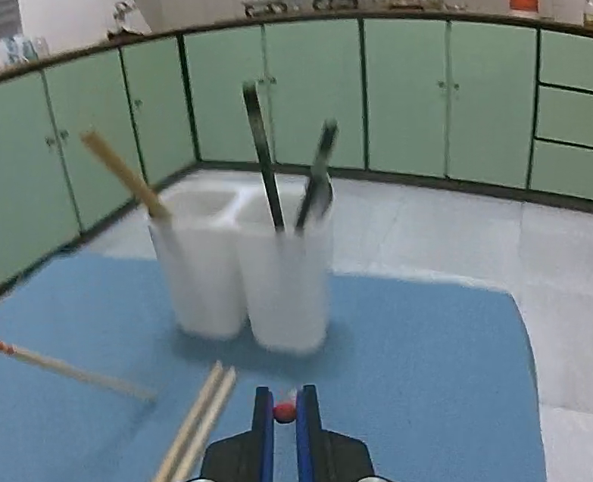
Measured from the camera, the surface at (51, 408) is 0.335m away.
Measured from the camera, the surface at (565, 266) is 1.381m away.
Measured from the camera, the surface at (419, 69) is 1.784m away.
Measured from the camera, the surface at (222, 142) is 2.367m away.
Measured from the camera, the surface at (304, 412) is 0.108m away.
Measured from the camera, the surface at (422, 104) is 1.852m away.
